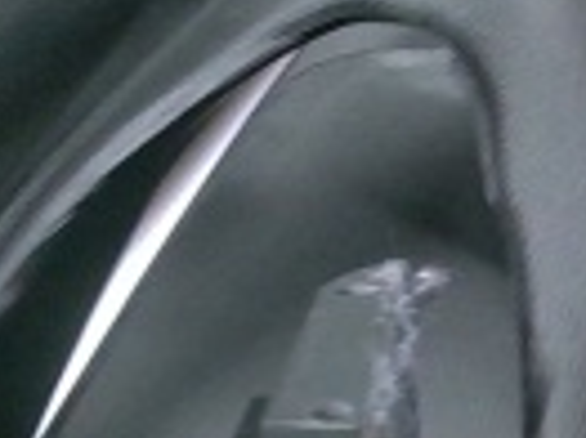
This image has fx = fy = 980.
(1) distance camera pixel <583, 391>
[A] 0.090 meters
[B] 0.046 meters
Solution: A
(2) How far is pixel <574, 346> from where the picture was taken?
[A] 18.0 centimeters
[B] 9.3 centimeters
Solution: B
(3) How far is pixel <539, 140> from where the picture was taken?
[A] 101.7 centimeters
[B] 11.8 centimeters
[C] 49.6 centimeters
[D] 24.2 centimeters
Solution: B
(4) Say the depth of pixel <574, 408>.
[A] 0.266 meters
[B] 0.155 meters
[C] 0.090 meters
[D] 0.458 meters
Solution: C
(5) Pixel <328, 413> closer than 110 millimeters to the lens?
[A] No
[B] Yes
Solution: B
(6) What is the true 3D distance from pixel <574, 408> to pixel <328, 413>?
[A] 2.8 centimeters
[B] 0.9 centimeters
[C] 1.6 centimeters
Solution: A
